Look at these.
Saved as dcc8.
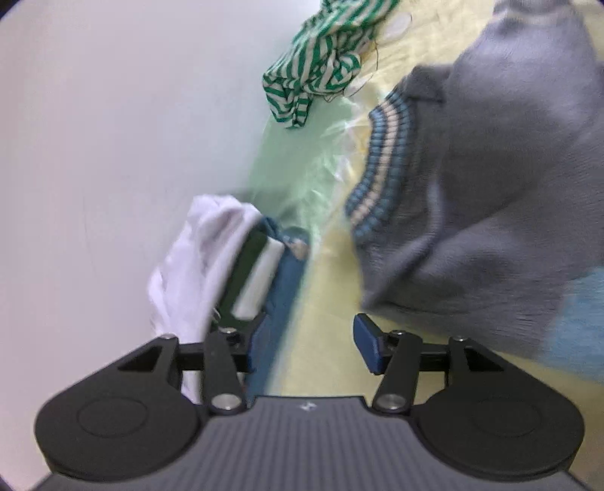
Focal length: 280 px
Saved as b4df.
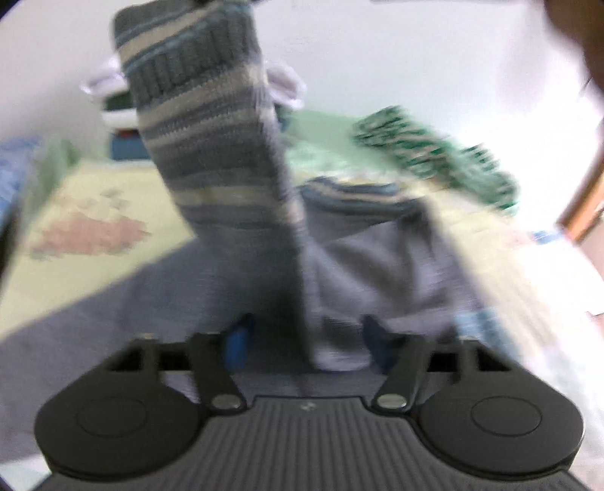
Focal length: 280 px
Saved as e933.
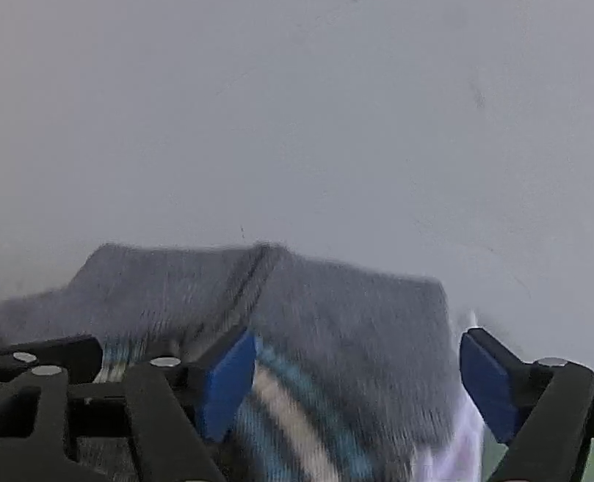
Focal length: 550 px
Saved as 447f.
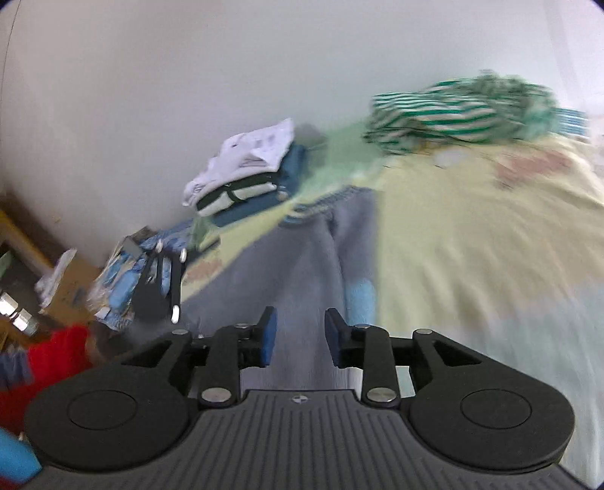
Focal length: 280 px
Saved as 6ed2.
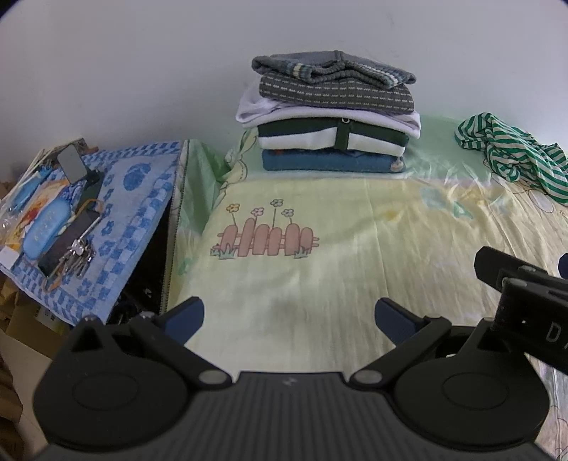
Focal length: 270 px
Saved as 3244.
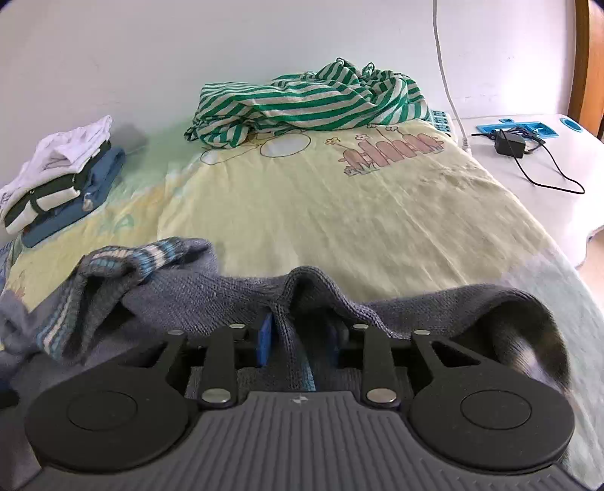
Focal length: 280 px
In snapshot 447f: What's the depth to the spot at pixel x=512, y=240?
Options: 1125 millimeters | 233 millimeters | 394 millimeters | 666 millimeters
233 millimeters

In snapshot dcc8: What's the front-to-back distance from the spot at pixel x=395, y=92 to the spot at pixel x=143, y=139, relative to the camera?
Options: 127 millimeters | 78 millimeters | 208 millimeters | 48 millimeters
127 millimeters

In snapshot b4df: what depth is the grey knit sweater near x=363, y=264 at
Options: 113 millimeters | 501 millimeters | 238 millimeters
238 millimeters

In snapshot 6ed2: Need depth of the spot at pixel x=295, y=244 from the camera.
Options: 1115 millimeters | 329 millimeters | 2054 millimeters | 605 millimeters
329 millimeters

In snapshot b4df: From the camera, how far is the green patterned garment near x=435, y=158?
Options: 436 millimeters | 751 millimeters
436 millimeters

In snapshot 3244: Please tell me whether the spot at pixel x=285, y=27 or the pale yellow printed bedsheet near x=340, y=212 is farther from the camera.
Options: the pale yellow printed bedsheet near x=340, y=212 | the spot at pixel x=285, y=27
the spot at pixel x=285, y=27

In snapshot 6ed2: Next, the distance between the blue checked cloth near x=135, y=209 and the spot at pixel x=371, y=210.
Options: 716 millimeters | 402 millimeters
402 millimeters

